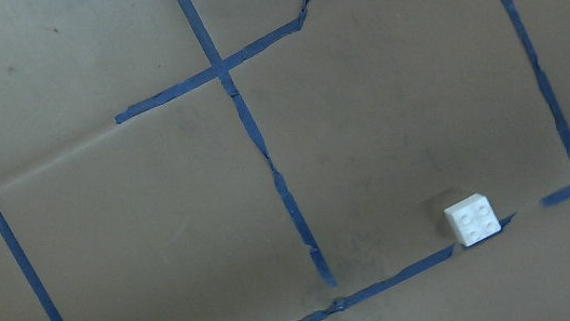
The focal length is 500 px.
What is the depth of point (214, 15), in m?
0.428
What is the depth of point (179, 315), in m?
0.462
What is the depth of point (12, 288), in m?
0.462
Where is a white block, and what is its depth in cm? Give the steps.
Position in the image: (473, 218)
Opposite edges: (452, 229), (492, 210)
Apparent size = √((492 − 452)² + (229 − 210)²) = 44 px
True size ≈ 3.6 cm
Distance from the camera = focal length × true size ÷ apparent size = 500 × 3.6 ÷ 44 = 40.9 cm
